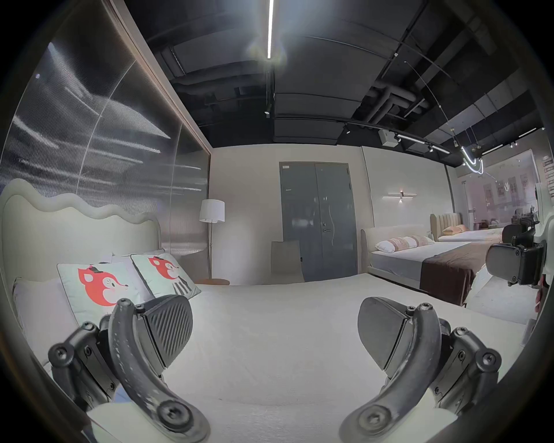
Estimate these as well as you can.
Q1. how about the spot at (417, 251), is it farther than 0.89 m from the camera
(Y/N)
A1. Y

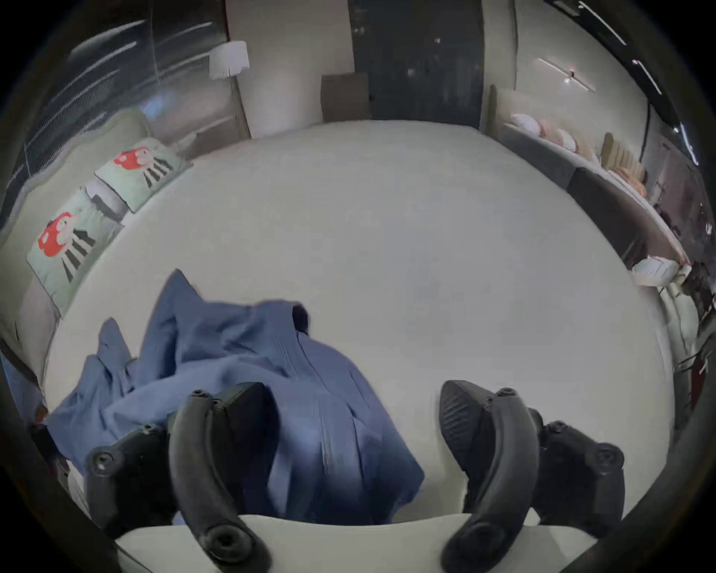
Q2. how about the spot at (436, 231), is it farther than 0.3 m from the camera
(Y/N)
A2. N

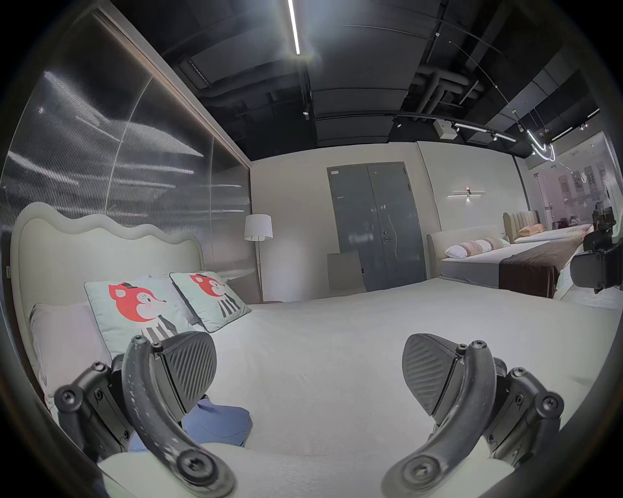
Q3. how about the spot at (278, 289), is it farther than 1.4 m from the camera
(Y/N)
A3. Y

